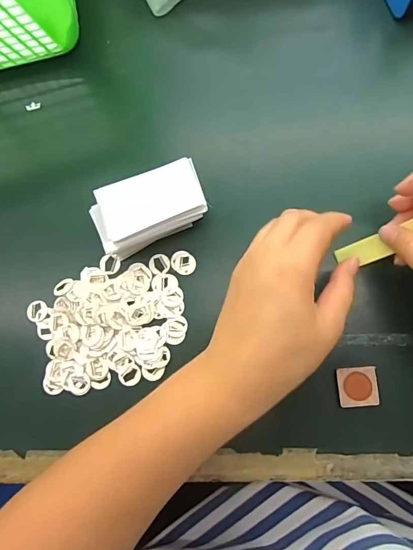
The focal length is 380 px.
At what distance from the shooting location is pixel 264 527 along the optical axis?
334mm

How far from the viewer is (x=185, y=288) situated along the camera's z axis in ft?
1.061

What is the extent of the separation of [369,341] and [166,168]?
211mm

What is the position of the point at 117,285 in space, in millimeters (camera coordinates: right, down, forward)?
(-74, 9, 320)

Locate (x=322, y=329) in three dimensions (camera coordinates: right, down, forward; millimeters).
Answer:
(71, 33, 226)

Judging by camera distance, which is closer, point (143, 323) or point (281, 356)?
point (281, 356)

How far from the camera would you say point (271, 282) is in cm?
21.9

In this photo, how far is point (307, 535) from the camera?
30.8 cm

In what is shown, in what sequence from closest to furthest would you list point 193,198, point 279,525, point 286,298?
point 286,298 < point 193,198 < point 279,525

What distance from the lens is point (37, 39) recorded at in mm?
324

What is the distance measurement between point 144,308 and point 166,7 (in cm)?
28.4

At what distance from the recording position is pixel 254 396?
0.723 feet

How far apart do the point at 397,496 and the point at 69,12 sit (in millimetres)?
544

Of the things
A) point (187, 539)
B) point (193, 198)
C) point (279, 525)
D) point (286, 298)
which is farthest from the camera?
point (187, 539)

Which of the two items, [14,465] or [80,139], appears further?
[80,139]

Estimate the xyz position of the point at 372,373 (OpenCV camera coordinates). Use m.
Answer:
(0.128, 0.076, 0.285)

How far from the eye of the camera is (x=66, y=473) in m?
0.243

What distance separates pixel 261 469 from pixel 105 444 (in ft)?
0.403

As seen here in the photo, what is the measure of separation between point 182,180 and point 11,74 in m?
0.228

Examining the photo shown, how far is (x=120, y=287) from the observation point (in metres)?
0.321

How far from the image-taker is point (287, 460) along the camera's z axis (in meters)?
0.292

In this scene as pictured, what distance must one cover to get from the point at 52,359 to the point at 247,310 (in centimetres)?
18.7

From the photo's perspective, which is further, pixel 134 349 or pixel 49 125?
pixel 49 125
